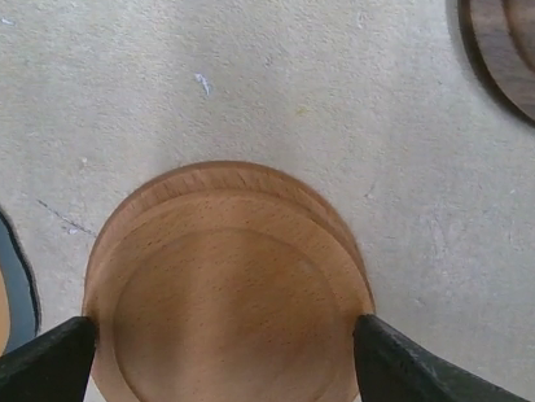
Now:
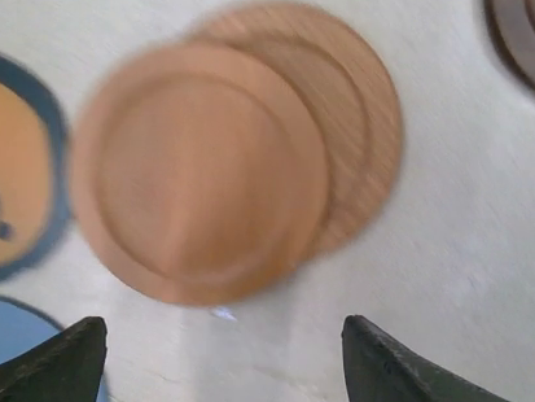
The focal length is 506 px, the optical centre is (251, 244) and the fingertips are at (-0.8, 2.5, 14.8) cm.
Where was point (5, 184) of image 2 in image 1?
out of view
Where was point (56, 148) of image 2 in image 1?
[9, 262]
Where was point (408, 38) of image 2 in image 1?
[385, 86]
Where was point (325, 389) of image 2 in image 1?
out of view
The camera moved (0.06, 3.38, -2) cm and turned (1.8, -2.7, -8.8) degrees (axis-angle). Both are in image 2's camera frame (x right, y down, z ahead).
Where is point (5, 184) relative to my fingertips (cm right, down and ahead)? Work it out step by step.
In image 1: out of view, so can't triangulate
Depth by eye: about 19.2 cm
Right of the camera = (x - centre x) * depth / focal length = (5 - 251) * 19.2 / 506 = -9.3 cm
Down from the camera = (y - centre y) * depth / focal length = (184 - 244) * 19.2 / 506 = -2.3 cm
From the fingertips = (right, down, depth) - fingertips = (-9.3, -2.3, 19.2) - (-0.8, 2.5, 14.8) = (-8.5, -4.8, 4.4) cm
Between the fingers? no
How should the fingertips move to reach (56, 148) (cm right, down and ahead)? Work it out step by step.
In image 1: (9, 262)
Lens distortion: small
Corrected for the turn = (9, 262) rotated by (-1.8, 2.7, 8.8) degrees = (36, 243)
Disparity in y = 243 - 148 = 95 px
Pixels from centre = 243 - 244 = -1 px
Depth = (focal length * move down - pixels from centre * move ahead) / disparity = (506 * 3.38 - (-1) * (-2)) / 95 = (1710.28 - 2) / 95 = 1708.28 / 95 = 18.0 cm
Right of the camera = (x - centre x) * depth / focal length = (56 - 251) * 18.0 / 506 = -6.9 cm
Down from the camera = (y - centre y) * depth / focal length = (148 - 244) * 18.0 / 506 = -3.4 cm
From the fingertips = (right, down, depth) - fingertips = (-6.9, -3.4, 18.0) - (-0.8, 2.5, 14.8) = (-6.1, -5.9, 3.2) cm
Between the fingers? no
